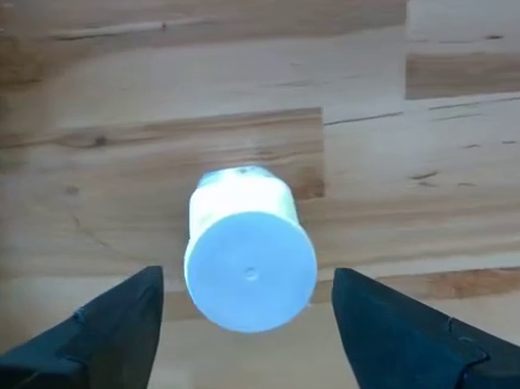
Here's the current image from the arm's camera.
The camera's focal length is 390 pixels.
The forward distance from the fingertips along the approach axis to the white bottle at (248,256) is 1.1cm.
